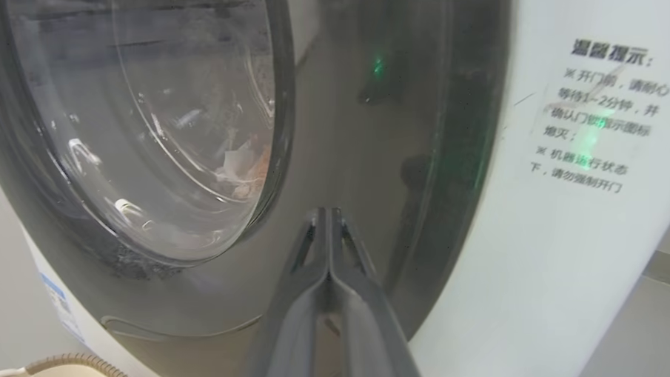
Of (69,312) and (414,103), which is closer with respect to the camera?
(414,103)

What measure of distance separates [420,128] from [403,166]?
1.3cm

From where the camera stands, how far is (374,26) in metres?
0.102

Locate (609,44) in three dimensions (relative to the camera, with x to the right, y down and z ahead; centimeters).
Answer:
(6.6, -3.5, 8.6)

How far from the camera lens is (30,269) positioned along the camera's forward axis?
2.101 ft

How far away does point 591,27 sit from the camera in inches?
3.41

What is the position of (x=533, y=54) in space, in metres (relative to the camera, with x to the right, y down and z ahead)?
(0.051, -0.034, 0.093)

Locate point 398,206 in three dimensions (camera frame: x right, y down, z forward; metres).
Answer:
(0.020, 0.006, 0.119)

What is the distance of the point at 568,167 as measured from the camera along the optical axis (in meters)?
0.096

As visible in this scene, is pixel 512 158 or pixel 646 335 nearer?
pixel 512 158

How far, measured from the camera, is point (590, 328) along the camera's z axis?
0.111 m

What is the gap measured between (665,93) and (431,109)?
0.171 ft

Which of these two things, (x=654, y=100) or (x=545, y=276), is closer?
(x=654, y=100)

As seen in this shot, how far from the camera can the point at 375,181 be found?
0.121m

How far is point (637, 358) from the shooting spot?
0.633m

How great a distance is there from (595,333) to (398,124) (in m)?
0.085

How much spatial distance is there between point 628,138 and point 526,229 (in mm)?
35

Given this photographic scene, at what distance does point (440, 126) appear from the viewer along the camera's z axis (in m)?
0.105

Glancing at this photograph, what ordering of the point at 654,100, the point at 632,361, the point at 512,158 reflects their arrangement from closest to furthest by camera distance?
the point at 654,100 < the point at 512,158 < the point at 632,361

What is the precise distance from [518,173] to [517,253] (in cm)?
2.6

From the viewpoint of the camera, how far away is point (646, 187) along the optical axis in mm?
89

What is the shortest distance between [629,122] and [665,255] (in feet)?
3.315

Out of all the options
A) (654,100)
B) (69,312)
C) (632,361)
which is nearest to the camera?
(654,100)
